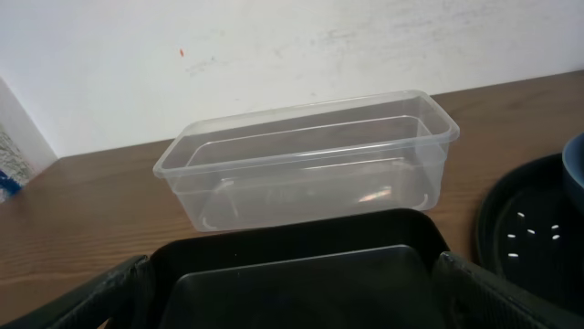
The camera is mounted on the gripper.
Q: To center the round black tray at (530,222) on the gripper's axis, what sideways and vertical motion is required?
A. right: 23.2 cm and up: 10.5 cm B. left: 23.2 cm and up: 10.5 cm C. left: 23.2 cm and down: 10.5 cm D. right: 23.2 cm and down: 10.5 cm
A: D
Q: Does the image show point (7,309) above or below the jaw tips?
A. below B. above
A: A
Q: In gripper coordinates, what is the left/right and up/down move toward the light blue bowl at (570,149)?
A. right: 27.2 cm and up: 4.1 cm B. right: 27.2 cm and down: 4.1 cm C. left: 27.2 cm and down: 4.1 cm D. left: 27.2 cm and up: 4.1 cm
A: B
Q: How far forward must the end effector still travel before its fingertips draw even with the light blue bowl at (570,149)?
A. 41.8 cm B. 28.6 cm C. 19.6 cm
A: C
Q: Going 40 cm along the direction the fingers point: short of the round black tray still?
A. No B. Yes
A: A
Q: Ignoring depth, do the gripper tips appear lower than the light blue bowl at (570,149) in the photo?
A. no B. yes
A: B
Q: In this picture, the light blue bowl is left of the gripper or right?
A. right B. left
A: A
